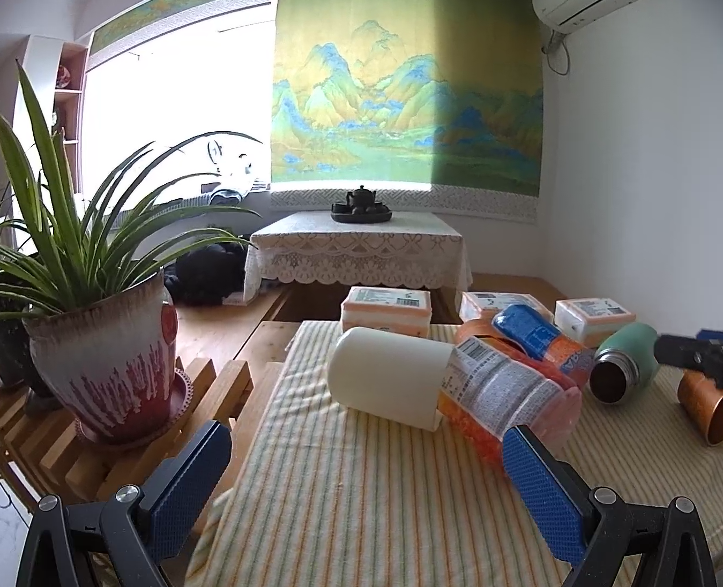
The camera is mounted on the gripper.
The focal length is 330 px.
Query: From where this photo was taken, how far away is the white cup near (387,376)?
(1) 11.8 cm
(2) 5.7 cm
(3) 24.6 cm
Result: (3)
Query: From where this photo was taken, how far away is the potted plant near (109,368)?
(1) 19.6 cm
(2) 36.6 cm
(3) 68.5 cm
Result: (1)
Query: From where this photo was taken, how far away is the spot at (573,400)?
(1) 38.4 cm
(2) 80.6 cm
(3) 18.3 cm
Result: (3)
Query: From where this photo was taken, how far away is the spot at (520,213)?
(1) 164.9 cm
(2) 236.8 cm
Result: (1)
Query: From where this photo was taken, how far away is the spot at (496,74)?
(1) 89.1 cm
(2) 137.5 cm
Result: (2)
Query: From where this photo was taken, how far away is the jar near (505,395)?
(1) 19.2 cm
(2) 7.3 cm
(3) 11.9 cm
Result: (1)
